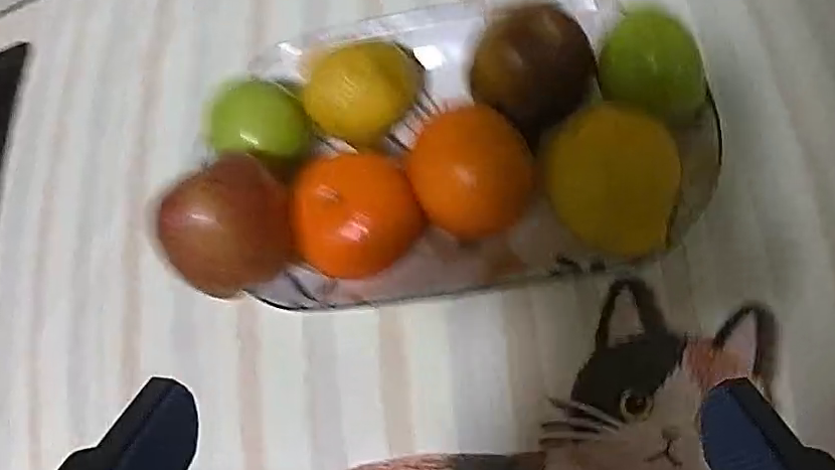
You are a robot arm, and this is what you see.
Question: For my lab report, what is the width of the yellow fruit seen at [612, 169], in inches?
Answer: 2.4in

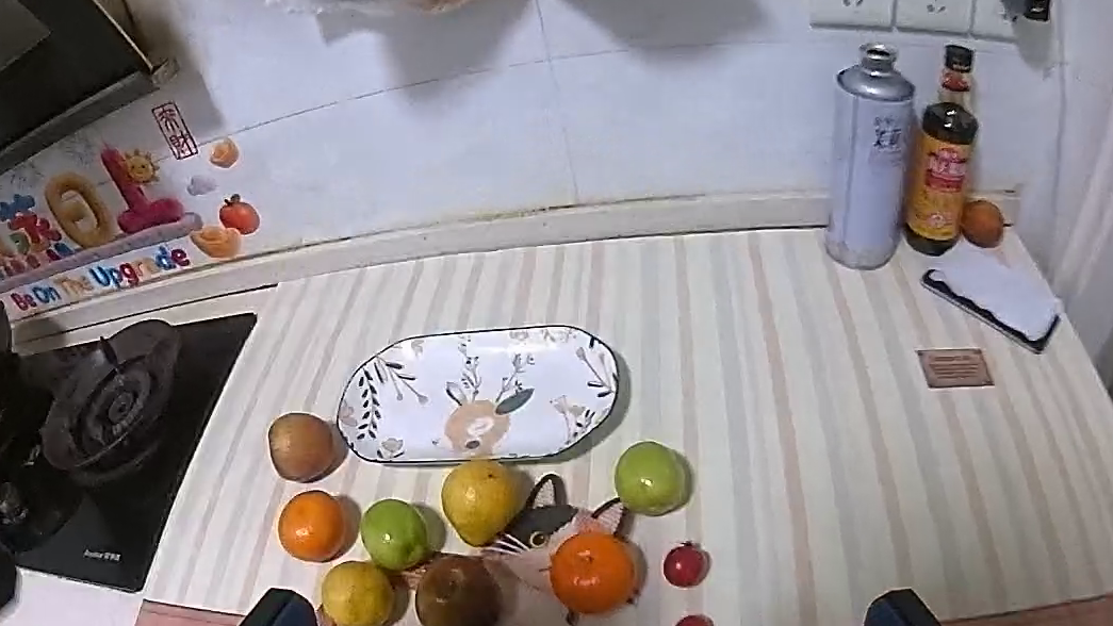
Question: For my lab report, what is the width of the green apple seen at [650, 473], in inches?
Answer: 2.3in

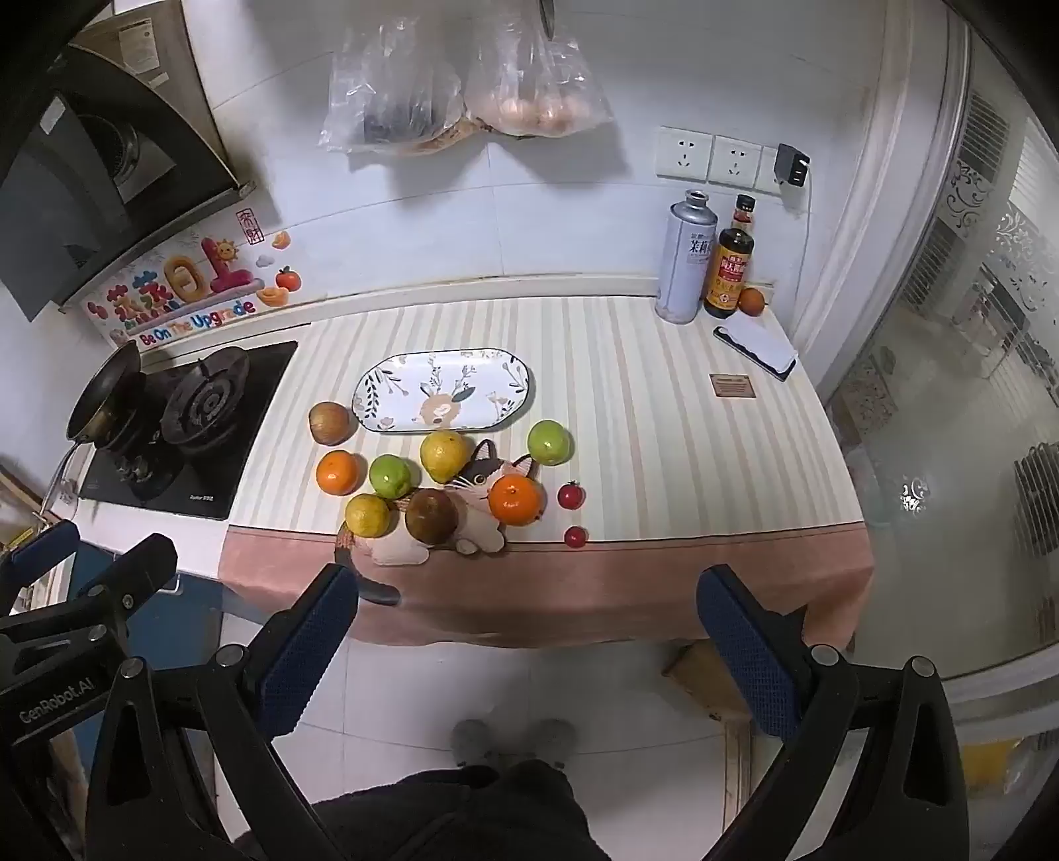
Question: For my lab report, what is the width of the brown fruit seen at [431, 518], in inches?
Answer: 2.5in

